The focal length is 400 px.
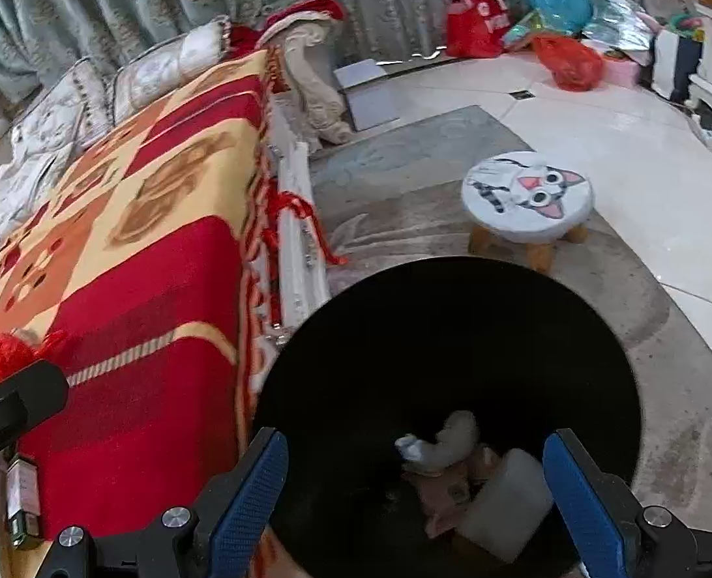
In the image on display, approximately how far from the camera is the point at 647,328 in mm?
620

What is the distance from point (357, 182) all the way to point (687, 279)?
0.931 m

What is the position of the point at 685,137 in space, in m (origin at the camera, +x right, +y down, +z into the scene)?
(1.073, -0.557, 0.948)

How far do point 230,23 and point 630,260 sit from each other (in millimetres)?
1721

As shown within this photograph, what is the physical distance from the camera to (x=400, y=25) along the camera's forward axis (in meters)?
1.766

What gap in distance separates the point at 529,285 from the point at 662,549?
0.182 m

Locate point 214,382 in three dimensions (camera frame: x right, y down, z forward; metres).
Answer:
(-0.091, 0.057, 0.240)

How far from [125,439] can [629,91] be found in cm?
181.8

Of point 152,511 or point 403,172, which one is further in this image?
point 403,172

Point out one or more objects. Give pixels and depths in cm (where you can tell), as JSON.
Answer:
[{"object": "black round trash bin", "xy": [341, 363], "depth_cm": 26.0}, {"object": "cat-face stool", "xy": [527, 197], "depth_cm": 69.8}, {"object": "white foam block", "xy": [508, 503]}]

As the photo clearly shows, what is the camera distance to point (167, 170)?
1.559 feet

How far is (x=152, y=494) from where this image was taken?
7.19 inches

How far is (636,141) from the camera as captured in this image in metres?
0.993

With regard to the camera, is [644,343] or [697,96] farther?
[697,96]

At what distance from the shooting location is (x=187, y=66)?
133.7 cm

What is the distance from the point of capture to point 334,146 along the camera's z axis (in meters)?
1.402

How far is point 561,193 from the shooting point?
0.675m

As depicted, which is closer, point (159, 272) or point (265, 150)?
point (159, 272)
